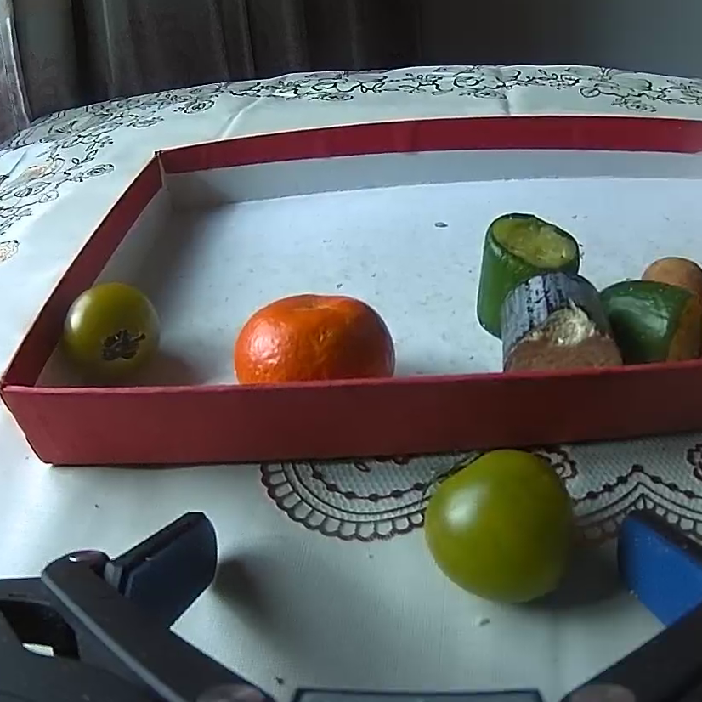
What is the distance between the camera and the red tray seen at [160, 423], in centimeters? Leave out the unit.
16.2
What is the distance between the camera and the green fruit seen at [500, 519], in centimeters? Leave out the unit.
12.9
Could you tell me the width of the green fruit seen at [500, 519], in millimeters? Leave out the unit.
33
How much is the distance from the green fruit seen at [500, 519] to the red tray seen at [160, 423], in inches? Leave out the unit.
3.7
